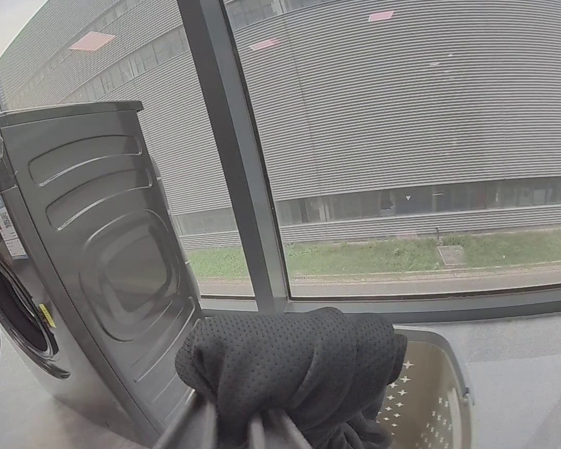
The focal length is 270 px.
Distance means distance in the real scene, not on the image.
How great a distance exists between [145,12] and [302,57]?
0.577 meters

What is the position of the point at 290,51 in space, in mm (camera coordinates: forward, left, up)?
(718, -46, 495)

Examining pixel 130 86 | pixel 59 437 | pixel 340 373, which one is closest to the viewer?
pixel 340 373

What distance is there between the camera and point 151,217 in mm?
616

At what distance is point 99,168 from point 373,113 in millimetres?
717

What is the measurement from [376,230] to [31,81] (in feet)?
5.657

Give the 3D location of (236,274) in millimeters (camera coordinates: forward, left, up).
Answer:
(1070, 176, -201)

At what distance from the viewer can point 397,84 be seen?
0.699m

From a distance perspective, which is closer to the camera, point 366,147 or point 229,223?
point 366,147

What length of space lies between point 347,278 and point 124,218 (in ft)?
2.481

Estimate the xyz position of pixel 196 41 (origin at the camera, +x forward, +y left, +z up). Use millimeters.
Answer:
(627, 204, 494)

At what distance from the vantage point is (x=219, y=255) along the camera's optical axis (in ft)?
3.433

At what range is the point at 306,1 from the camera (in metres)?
0.646

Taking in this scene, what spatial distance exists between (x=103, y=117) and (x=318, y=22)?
0.615 m

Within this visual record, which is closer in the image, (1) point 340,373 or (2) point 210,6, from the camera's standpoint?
(1) point 340,373

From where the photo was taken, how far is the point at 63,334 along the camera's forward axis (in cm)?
37.7

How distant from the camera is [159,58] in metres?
0.783

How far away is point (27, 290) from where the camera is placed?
38.6 cm

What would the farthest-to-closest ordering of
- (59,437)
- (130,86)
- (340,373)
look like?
(130,86) → (59,437) → (340,373)

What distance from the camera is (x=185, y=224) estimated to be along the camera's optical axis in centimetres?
102.3

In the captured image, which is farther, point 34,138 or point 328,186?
point 328,186

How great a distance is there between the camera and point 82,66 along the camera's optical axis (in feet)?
2.783

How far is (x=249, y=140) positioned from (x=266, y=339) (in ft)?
2.514
